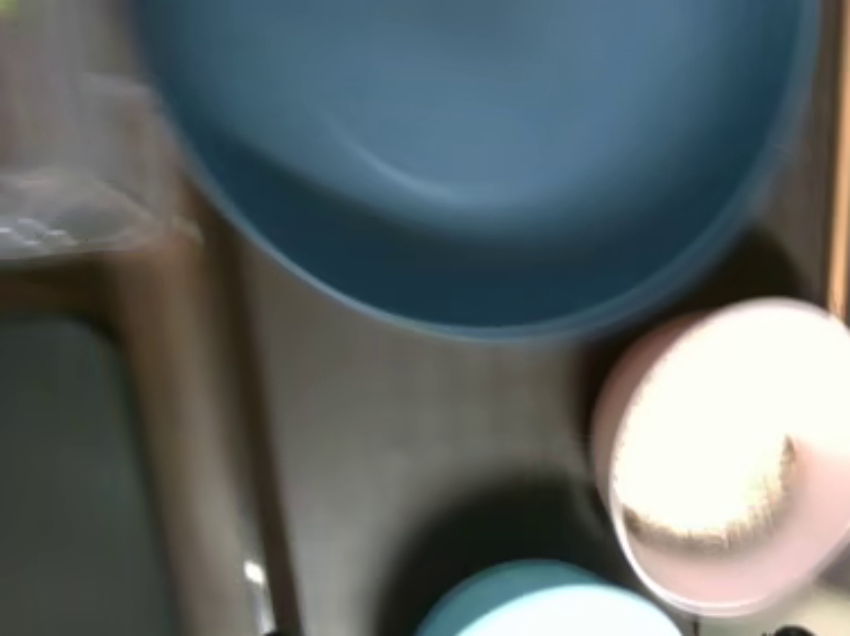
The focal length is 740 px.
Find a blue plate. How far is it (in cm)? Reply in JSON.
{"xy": [494, 159], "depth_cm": 26.0}
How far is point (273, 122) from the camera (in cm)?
22.8
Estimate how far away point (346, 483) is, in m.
0.273
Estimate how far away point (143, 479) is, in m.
0.248
